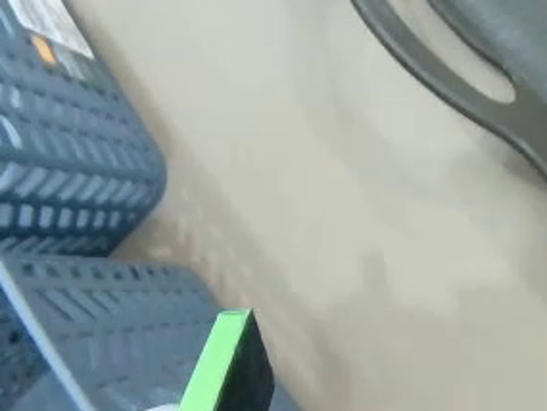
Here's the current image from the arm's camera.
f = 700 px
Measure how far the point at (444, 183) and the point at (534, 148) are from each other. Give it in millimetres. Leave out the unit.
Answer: 47
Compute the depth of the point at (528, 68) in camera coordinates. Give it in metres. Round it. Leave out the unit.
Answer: 0.26
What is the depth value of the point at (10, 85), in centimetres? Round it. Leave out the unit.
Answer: 24
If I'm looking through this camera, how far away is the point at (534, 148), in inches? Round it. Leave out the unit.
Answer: 9
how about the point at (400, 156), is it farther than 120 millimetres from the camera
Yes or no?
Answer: Yes
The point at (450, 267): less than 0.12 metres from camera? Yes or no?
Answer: No
